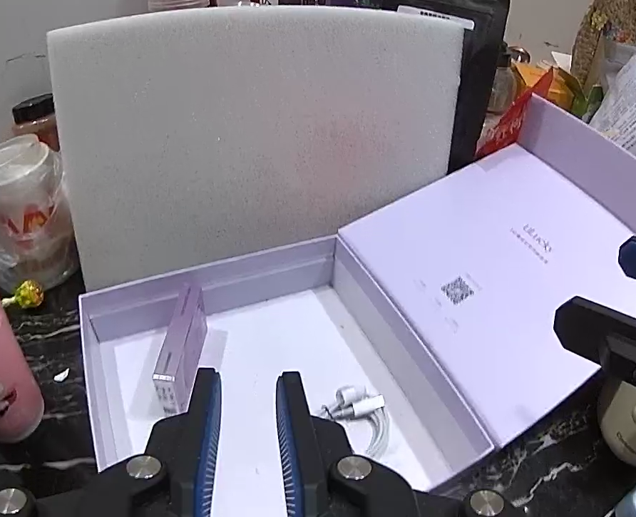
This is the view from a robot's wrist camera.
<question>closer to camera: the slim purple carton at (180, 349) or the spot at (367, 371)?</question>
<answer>slim purple carton at (180, 349)</answer>
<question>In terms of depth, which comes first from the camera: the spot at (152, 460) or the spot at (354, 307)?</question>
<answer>spot at (152, 460)</answer>
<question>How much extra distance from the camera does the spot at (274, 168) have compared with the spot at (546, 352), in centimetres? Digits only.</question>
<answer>9.0</answer>
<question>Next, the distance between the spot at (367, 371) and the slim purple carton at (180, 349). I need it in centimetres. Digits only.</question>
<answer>14.5</answer>
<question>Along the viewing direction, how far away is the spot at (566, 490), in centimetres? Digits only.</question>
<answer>25.9</answer>
